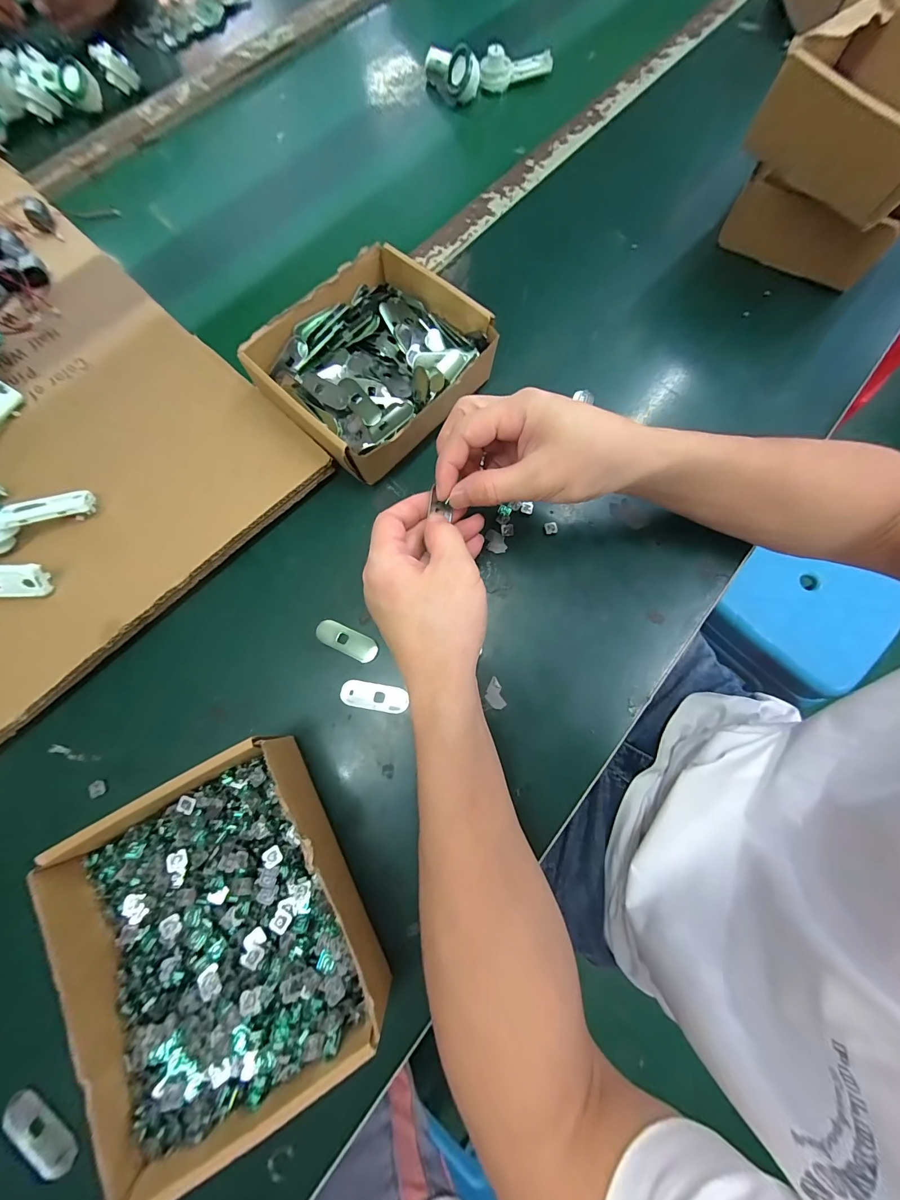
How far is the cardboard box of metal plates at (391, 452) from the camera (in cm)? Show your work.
Edges: (297, 425), (449, 283)
True size ~ 17.8 cm
Size in pixels = sqrt((449 - 297)**2 + (425 - 283)**2) = 208 px
Focal length ~ 380 px
Distance = focal length * true size / size in pixels = 380 * 17.8 / 208 = 32.5 cm
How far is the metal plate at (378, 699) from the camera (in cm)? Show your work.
Edges: (340, 691), (409, 703)
True size ~ 5.1 cm
Size in pixels = sqrt((409 - 340)**2 + (703 - 691)**2) = 70 px
Distance = focal length * true size / size in pixels = 380 * 5.1 / 70 = 27.7 cm
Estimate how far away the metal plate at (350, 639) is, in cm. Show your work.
Edges: (317, 626), (376, 656)
True size ~ 5.0 cm
Size in pixels = sqrt((376 - 317)**2 + (656 - 626)**2) = 66 px
Distance = focal length * true size / size in pixels = 380 * 5.0 / 66 = 28.8 cm
